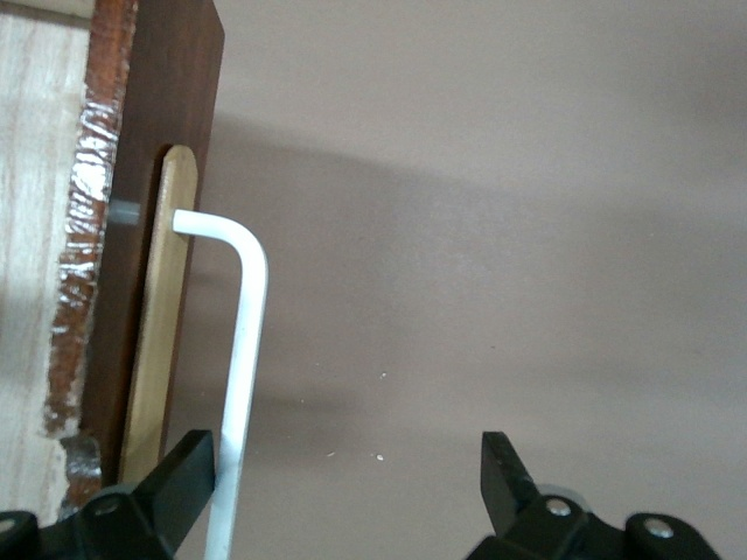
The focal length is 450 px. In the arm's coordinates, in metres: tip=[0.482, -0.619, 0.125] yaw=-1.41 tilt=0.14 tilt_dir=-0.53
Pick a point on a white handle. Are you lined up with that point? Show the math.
White handle: pixel (190, 222)
Going straight down, the gripper lands at: (344, 383)
Error right in the picture ≈ -0.048 m
Error up in the picture ≈ 0.082 m
Picture right, in the arm's axes = (cos(yaw), sin(yaw)) = (cos(-1.41), sin(-1.41)) = (0.160, -0.987)
Picture up, in the arm's axes = (-sin(yaw), cos(yaw)) = (0.987, 0.160)
Move = error right · picture right + error up · picture up = -0.048 · (0.160, -0.987) + 0.082 · (0.987, 0.160) = (0.073, 0.060) m
Goal = tip + move = (0.482, -0.619) + (0.073, 0.060) = (0.555, -0.559) m
Distance to move = √(0.073² + 0.060²) = 0.094 m
Lined up (within 0.02 m)? 0.094 ≥ 0.02, so no
